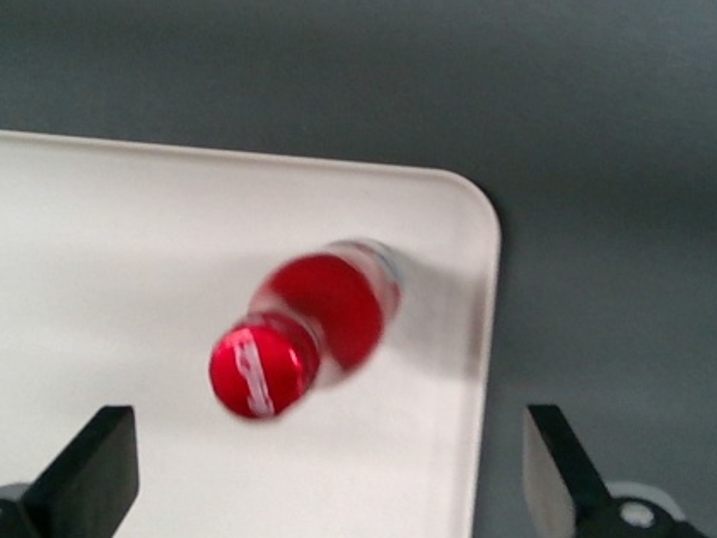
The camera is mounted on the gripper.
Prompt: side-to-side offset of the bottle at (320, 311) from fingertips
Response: Left by 0.006 metres

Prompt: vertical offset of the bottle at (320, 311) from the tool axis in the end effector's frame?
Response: Up by 0.004 metres

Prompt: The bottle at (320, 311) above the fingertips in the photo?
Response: Yes

